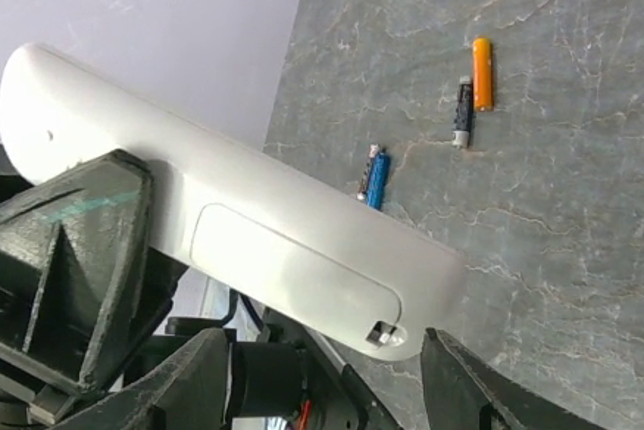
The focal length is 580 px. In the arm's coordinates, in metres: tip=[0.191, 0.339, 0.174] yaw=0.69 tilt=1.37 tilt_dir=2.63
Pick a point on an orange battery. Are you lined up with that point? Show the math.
Orange battery: pixel (481, 46)
Going straight down, the gripper lands at: (392, 347)
Error right in the image ≈ -0.074 m (as if seen from straight overhead; perspective puts the point's pixel right of the landing spot)
Error up in the image ≈ 0.193 m
Image right, in the arm's axes = (cos(yaw), sin(yaw)) = (cos(0.69), sin(0.69)) = (0.771, 0.637)
Image up, in the arm's axes = (-sin(yaw), cos(yaw)) = (-0.637, 0.771)
Move = error right * image right + error up * image up = -0.074 * (0.771, 0.637) + 0.193 * (-0.637, 0.771) = (-0.180, 0.102) m
Goal = tip + move = (0.191, 0.339) + (-0.180, 0.102) = (0.011, 0.441) m
Distance to move = sqrt((-0.180)^2 + 0.102^2) = 0.207 m
Lined up (within 0.02 m)? 0.207 >= 0.02, so no
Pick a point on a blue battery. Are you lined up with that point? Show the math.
Blue battery: pixel (383, 161)
Going straight down, the gripper lands at: (392, 347)
Error right in the image ≈ -0.182 m
Error up in the image ≈ 0.167 m
Image right, in the arm's axes = (cos(yaw), sin(yaw)) = (cos(0.69), sin(0.69)) = (0.771, 0.637)
Image up, in the arm's axes = (-sin(yaw), cos(yaw)) = (-0.637, 0.771)
Move = error right * image right + error up * image up = -0.182 * (0.771, 0.637) + 0.167 * (-0.637, 0.771) = (-0.247, 0.013) m
Goal = tip + move = (0.191, 0.339) + (-0.247, 0.013) = (-0.056, 0.352) m
Distance to move = sqrt((-0.247)^2 + 0.013^2) = 0.247 m
Lined up (within 0.02 m)? 0.247 >= 0.02, so no
